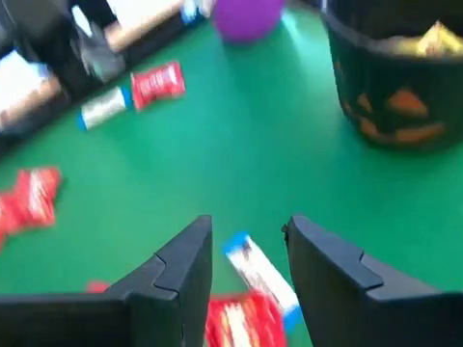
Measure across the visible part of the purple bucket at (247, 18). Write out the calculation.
Physical size ≈ 9.8 cm
Edges: (213, 21), (278, 21)
Size in the image = 278 - 213 = 65 px
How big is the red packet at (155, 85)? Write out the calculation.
Physical size ≈ 8.3 cm
Edges: (133, 92), (182, 77)
Size in the image = √((182 - 133)² + (92 - 77)²) = 51 px
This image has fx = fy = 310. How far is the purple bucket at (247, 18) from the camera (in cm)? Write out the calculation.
Depth = focal length · physical size / size in the image = 310 · 9.8 / 65 = 46.7 cm
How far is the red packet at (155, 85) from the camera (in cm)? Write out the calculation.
Depth = focal length · physical size / size in the image = 310 · 8.3 / 51 = 50.5 cm
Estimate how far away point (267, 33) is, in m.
0.485
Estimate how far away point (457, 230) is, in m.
0.262
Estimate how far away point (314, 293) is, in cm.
8.1
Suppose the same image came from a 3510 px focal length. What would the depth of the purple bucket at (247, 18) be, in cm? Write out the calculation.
Depth = focal length · physical size / size in the image = 3510 · 9.8 / 65 = 529.2 cm
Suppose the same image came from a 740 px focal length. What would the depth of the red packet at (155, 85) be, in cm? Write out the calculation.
Depth = focal length · physical size / size in the image = 740 · 8.3 / 51 = 120.4 cm
